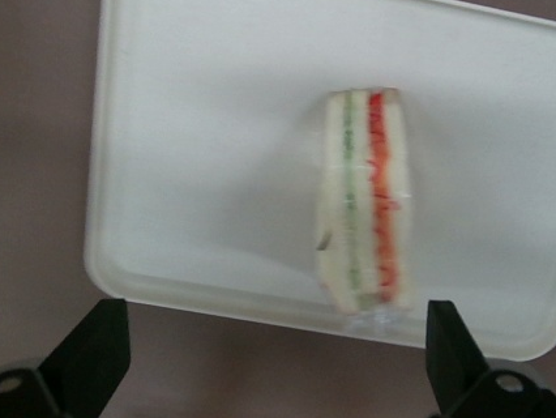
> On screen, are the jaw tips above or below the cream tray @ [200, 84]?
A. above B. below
B
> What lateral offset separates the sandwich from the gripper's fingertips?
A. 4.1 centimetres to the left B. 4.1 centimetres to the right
B
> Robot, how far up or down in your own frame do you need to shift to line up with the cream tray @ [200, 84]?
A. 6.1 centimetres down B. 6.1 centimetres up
B
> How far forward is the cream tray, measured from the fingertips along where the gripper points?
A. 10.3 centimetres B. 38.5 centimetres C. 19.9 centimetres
C
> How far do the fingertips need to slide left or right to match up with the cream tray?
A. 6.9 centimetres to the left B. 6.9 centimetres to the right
A
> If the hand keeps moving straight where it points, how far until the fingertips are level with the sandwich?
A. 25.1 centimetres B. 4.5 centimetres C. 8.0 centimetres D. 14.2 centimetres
D
